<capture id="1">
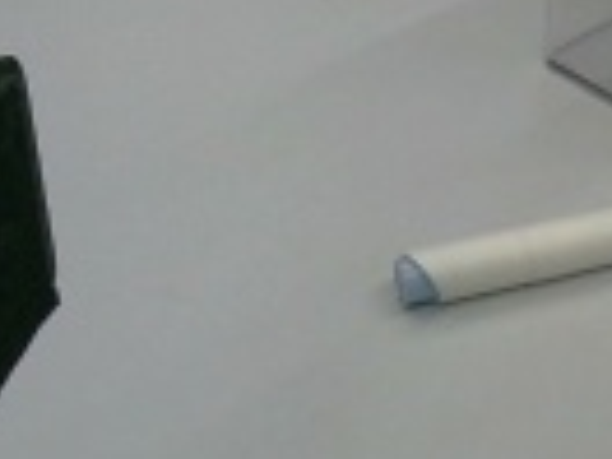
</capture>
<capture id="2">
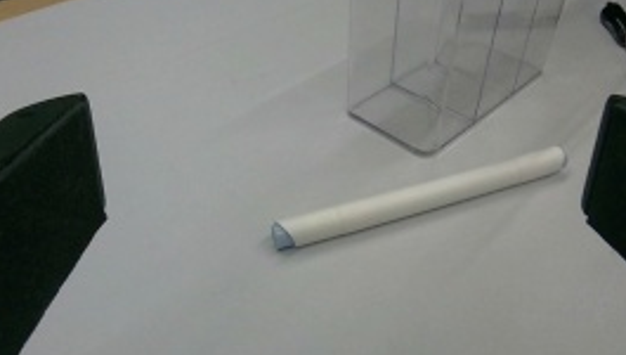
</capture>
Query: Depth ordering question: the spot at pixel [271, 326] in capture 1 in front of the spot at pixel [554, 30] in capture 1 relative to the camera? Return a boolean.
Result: true
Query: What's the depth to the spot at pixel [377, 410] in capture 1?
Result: Roughly 20.6 cm.
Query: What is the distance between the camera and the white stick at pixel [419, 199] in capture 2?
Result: I'd say 22.9 cm.
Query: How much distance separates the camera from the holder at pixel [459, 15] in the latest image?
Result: 21.3 cm.
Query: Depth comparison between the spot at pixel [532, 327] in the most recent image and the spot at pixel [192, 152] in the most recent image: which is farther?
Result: I think the spot at pixel [192, 152] in the most recent image.
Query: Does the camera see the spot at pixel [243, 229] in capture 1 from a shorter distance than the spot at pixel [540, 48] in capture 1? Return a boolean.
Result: true
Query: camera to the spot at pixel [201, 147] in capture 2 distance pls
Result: 27.3 cm from the camera.
